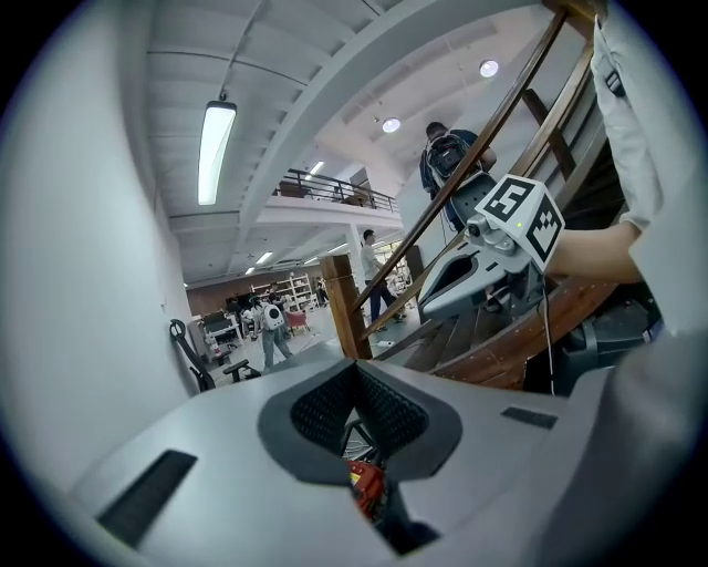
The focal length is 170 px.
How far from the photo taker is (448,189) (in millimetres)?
597

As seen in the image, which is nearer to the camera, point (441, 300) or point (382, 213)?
point (441, 300)

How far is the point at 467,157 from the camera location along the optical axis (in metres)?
0.505

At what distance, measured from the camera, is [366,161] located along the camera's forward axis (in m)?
5.348

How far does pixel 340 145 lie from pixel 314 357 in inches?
229.87

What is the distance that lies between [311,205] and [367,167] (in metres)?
3.755

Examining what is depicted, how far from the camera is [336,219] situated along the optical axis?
372.0cm

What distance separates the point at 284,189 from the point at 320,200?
2.541 ft

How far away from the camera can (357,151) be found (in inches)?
190.90

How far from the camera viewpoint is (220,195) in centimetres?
173.0

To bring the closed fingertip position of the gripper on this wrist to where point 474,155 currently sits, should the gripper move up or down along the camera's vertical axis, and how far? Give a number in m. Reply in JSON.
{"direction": "up", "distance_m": 0.548}

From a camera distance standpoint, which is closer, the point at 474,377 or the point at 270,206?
the point at 474,377

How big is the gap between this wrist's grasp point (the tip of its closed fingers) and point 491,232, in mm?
195

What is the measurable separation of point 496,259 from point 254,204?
253.6cm

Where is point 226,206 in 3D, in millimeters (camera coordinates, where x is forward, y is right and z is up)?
(2024, -1920, 1109)

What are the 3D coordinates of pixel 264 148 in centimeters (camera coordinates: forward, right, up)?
(132.1, -91.1, 134.1)

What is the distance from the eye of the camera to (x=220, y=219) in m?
2.123

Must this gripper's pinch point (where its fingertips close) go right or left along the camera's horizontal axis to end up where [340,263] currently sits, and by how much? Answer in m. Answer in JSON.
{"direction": "left", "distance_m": 0.105}

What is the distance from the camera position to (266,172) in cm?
143.2

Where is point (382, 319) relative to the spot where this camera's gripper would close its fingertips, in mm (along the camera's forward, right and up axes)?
(856, 155, -177)

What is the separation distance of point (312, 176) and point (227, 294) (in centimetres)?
455.3

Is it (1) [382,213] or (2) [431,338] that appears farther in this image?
(1) [382,213]

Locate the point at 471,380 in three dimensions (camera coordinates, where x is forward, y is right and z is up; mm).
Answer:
(744, 658, -562)

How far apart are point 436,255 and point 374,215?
3244 mm

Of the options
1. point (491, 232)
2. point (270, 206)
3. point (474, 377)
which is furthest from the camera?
point (270, 206)

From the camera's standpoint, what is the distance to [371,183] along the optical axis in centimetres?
545.4

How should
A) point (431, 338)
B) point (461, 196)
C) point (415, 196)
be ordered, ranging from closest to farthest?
point (461, 196) < point (431, 338) < point (415, 196)
